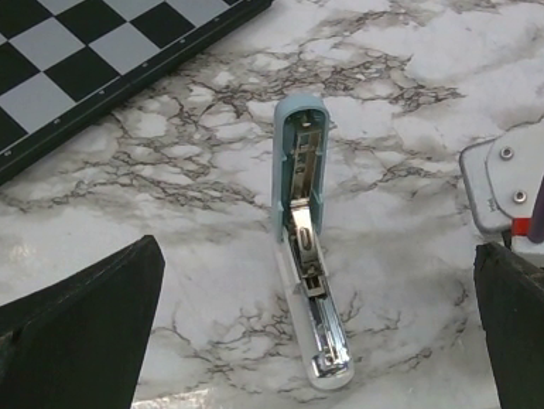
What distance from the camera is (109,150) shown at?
396 mm

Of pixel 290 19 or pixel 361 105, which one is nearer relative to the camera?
pixel 361 105

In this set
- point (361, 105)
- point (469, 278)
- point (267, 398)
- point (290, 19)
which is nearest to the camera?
point (267, 398)

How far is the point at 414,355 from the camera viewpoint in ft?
1.158

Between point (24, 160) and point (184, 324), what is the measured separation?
0.144 meters

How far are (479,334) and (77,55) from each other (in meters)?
0.339

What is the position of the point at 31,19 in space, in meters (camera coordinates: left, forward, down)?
(0.170, 0.412, -0.133)

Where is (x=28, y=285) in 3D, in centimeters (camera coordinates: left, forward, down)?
(14.4, 35.0, 4.8)

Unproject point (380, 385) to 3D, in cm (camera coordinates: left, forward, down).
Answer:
(-6.8, 34.3, 11.3)

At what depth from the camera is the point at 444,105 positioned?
0.449 m

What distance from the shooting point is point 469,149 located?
22.9 centimetres

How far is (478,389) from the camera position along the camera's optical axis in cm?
34.7

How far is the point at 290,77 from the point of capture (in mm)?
443

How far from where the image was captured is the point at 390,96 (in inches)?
17.56

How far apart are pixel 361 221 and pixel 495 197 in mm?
176

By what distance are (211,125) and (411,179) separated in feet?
0.510

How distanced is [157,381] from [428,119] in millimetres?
280

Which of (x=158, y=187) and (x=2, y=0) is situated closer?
(x=158, y=187)

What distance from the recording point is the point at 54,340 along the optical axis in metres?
0.099

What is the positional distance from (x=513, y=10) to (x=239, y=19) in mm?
276

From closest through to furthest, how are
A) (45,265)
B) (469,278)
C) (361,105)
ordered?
(45,265) < (469,278) < (361,105)

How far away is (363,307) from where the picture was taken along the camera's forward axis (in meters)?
0.364

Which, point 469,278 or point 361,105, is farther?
point 361,105
